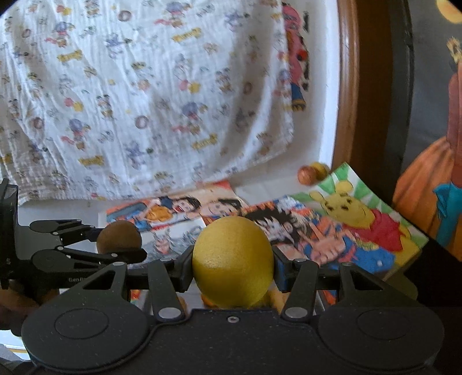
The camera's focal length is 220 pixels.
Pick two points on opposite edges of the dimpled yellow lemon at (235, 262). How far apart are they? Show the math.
Real size ≈ 4.3 cm
Opposite edges: (192, 262), (273, 262)
Size in the image = 273 - 192 = 81 px
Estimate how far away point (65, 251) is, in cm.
16.8
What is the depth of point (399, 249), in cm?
38.8
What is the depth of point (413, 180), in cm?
57.2
